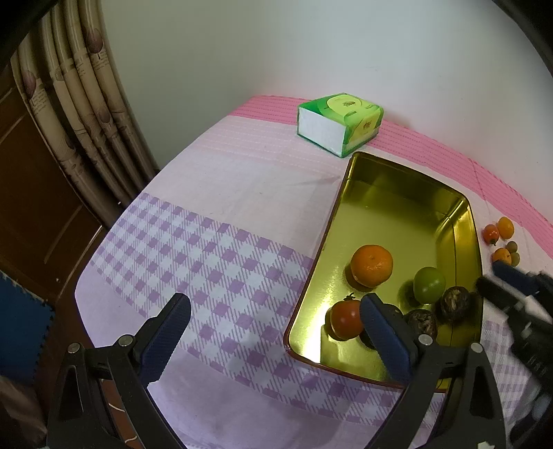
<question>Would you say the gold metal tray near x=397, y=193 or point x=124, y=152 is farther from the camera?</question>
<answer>point x=124, y=152</answer>
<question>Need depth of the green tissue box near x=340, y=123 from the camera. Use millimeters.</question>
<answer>261 millimeters</answer>
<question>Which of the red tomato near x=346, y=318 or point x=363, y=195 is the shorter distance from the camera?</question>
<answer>the red tomato near x=346, y=318</answer>
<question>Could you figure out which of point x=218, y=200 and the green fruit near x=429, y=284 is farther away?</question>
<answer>point x=218, y=200</answer>
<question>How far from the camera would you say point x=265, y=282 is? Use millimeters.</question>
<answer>198 millimeters</answer>
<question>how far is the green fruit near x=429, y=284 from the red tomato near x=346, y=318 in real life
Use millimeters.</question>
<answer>91 millimeters</answer>
